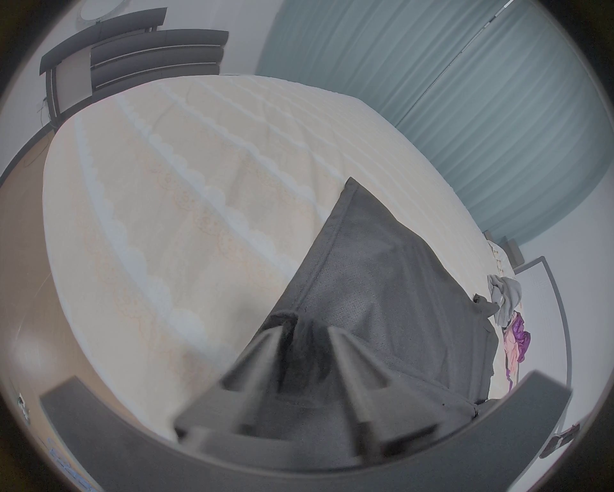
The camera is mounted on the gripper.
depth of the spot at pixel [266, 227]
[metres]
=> 0.136
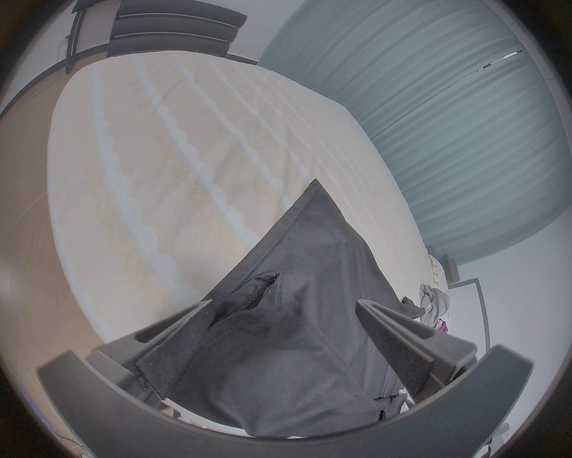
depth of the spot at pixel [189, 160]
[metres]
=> 0.137
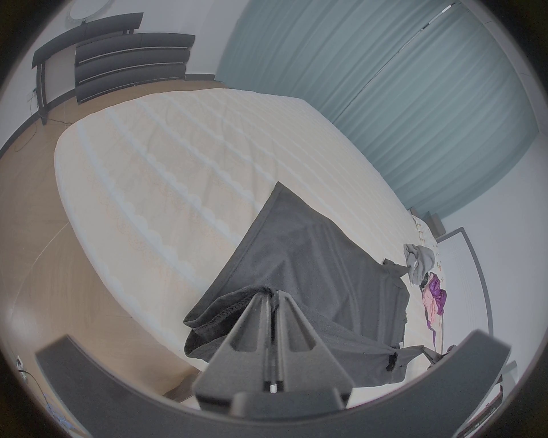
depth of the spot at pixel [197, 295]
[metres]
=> 0.154
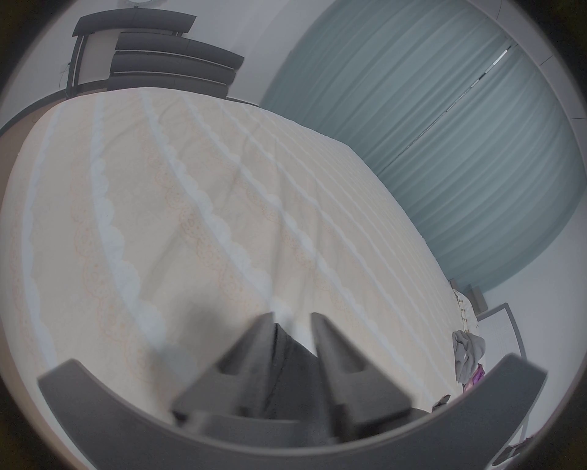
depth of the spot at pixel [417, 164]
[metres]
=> 1.051
